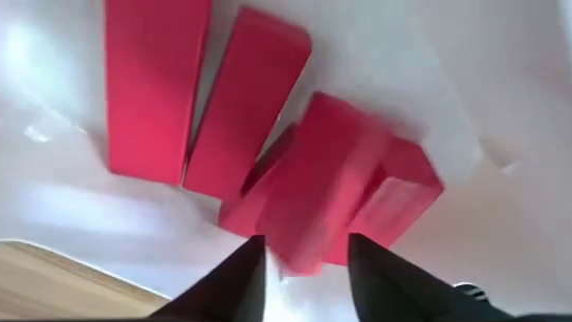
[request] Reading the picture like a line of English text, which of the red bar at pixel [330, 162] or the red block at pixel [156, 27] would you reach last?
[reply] the red bar
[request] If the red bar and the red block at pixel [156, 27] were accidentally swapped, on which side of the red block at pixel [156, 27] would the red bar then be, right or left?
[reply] left
